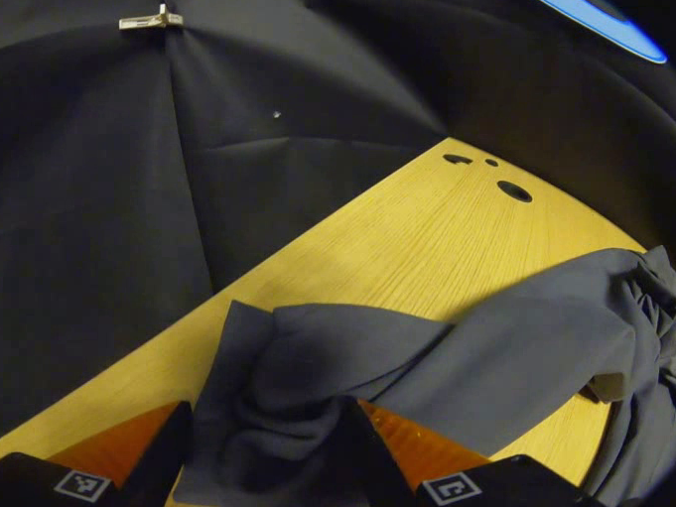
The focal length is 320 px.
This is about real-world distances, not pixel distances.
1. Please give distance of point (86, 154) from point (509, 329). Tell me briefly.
Roughly 53.0 centimeters in a straight line.
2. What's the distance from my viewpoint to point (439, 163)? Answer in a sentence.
That's 41.6 centimeters.
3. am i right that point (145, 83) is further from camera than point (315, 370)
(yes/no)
yes
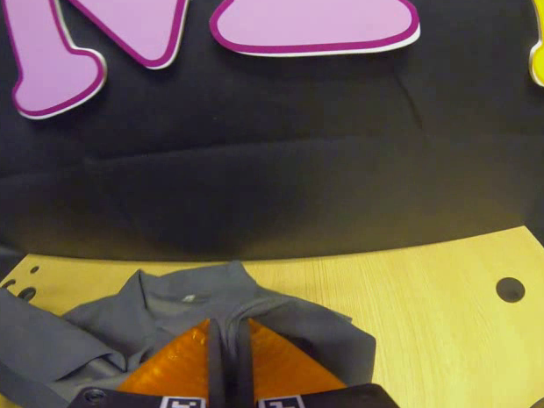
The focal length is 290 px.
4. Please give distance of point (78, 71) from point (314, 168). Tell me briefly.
Roughly 24.4 centimeters in a straight line.
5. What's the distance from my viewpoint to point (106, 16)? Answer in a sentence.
That's 13.9 centimeters.
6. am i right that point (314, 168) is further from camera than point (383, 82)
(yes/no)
yes
